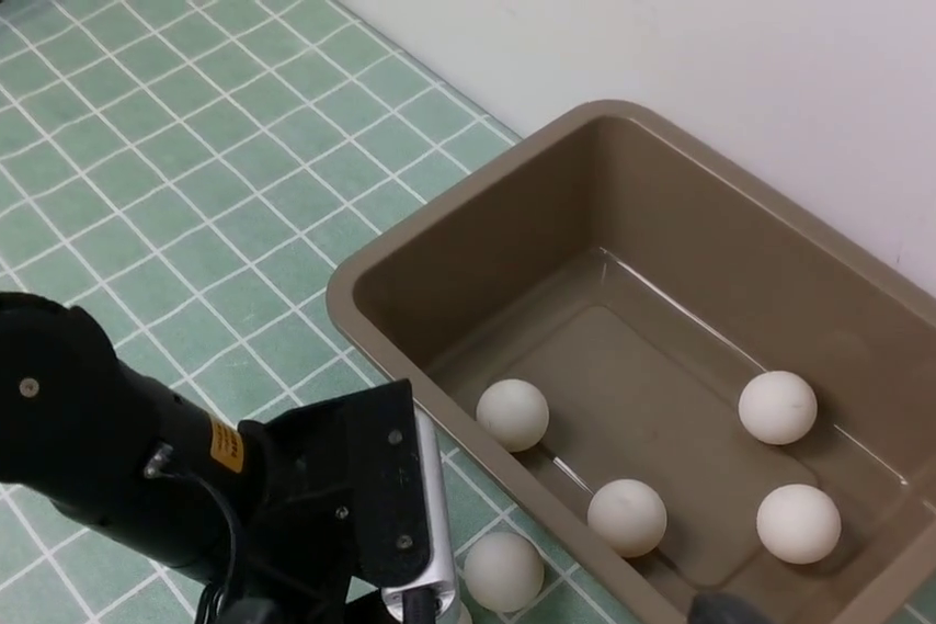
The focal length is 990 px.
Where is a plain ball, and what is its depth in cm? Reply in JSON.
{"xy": [778, 396], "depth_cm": 53.4}
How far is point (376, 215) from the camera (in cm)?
65.7
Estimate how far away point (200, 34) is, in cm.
75.9
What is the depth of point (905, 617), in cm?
50.3
